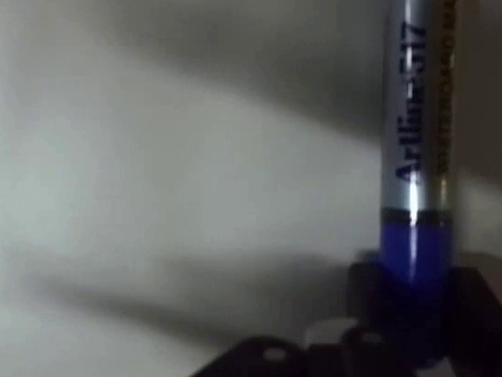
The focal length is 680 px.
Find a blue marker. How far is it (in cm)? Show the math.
Position in the image: (409, 75)
Endpoints: (383, 129), (451, 132)
Span in the image = √((451 − 383)² + (132 − 129)²) = 68 px
Real span ≈ 1.6 cm
Depth = focal length × real span / span in the image = 680 × 1.6 / 68 = 16.0 cm
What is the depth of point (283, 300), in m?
0.18
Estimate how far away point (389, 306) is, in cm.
15.6
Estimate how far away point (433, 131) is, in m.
0.16
